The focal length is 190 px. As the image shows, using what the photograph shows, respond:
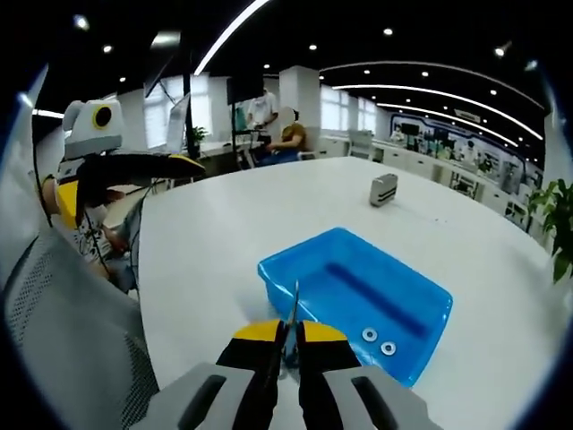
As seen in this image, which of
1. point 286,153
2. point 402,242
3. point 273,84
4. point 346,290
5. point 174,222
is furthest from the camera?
point 273,84

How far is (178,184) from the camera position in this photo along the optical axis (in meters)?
1.804

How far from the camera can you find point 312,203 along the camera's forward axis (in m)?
0.434

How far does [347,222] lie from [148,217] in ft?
1.570

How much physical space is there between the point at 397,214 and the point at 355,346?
347mm

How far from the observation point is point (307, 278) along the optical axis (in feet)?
0.730

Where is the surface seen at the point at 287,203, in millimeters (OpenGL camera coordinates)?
(-3, 58, -434)

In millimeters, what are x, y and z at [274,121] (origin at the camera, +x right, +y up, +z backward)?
(-189, 1400, -2173)

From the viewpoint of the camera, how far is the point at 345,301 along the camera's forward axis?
0.639 feet

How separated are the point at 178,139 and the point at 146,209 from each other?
0.325 m

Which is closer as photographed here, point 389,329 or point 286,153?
point 389,329

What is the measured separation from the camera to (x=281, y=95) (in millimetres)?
3396

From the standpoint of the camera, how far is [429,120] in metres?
3.986

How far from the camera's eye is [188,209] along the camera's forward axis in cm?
41.9

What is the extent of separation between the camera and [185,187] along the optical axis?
584mm

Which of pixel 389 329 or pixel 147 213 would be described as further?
pixel 147 213

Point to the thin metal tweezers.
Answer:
[293,309]

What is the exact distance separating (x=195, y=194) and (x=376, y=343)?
55.3 cm
